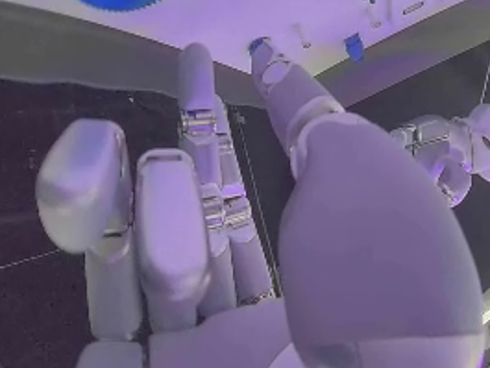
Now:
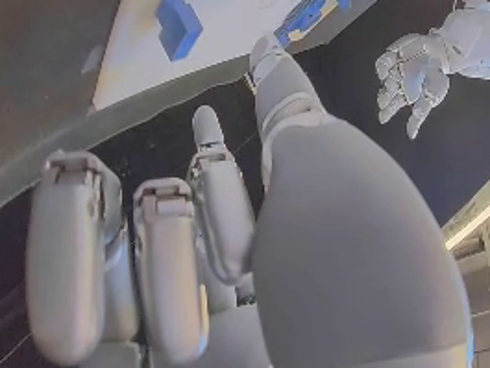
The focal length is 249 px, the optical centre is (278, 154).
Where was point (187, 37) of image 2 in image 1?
moved
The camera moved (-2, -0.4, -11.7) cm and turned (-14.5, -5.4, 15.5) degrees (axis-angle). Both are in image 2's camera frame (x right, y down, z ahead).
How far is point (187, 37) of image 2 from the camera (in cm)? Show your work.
In image 1: it moved, so can't triangulate
Estimated depth ≈ 11.2 cm
